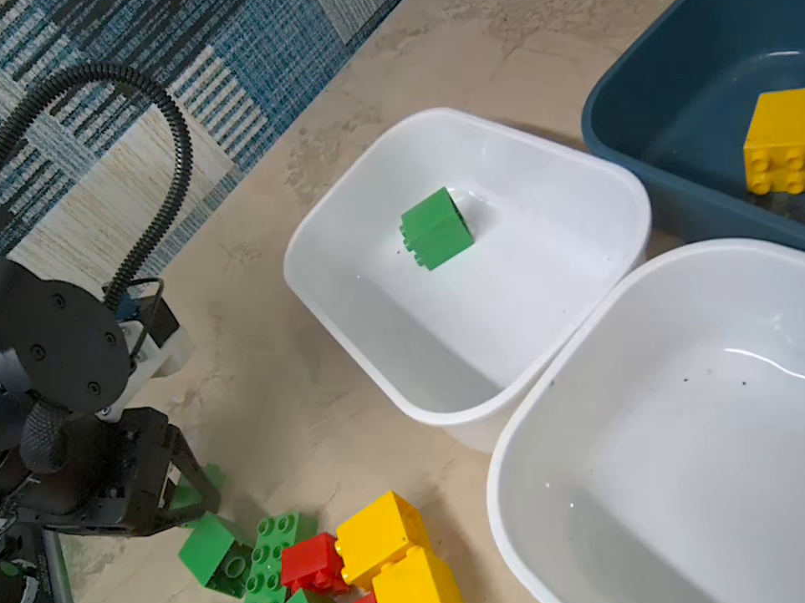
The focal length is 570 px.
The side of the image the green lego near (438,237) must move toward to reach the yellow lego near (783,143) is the right.
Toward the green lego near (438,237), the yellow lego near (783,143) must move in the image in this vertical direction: down.
